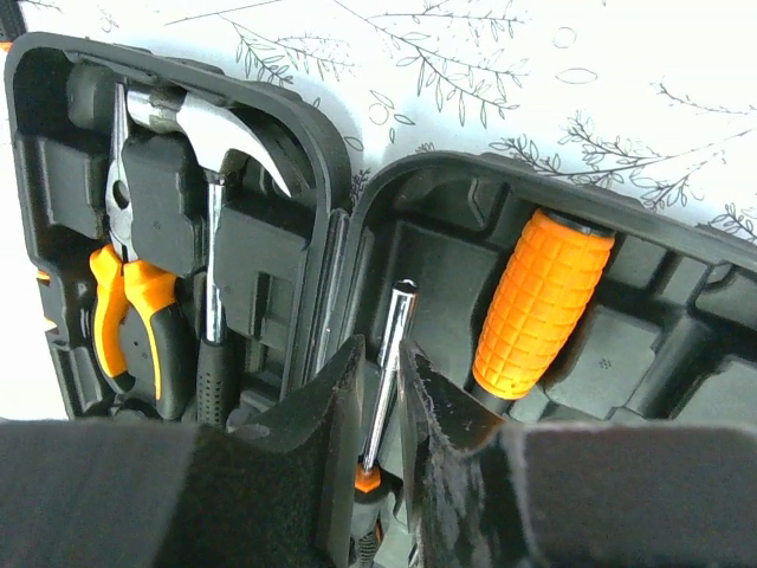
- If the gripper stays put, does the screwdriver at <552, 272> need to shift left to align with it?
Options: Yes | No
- Yes
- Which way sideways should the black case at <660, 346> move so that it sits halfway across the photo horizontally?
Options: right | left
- left
